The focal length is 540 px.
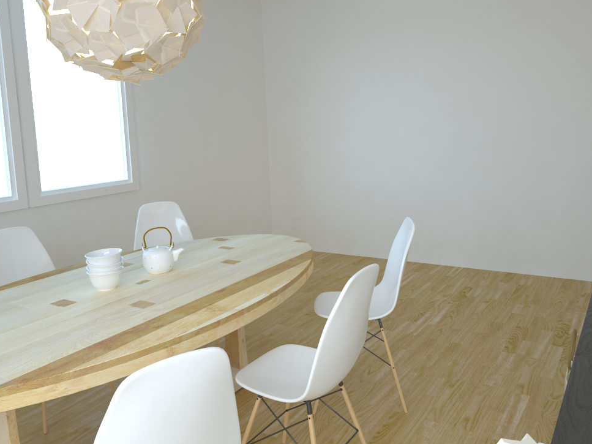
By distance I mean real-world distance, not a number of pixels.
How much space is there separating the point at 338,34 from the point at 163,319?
4.07 metres

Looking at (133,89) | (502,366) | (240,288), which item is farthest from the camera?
(133,89)

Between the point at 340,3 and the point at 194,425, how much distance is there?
4.72 meters

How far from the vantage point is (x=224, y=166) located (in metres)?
5.35

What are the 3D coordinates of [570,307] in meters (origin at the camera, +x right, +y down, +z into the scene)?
(1.95, 0.61, 3.91)

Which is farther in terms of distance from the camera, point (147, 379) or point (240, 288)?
point (240, 288)

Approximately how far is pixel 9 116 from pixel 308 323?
2.41 meters

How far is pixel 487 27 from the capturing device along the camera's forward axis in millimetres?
4512

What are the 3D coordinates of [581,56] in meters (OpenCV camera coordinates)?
(2.25, -1.30, 4.19)

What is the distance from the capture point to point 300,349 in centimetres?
226

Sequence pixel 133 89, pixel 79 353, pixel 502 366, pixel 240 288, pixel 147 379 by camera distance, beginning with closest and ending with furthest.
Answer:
pixel 147 379 → pixel 79 353 → pixel 240 288 → pixel 502 366 → pixel 133 89

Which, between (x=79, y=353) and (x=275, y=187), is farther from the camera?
(x=275, y=187)

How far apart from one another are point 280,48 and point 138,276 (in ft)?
12.5

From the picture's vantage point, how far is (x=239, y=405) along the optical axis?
2.78 m

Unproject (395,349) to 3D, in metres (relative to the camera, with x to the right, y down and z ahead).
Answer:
(0.60, 0.77, 3.34)

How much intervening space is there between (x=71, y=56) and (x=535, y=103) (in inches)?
148

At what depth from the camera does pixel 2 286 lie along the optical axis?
2425mm

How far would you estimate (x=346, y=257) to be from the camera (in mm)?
5547

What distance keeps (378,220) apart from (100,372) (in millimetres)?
4050

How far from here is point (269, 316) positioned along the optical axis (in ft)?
13.1

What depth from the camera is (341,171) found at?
5.52 meters

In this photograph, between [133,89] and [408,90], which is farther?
[408,90]

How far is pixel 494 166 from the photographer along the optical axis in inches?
185
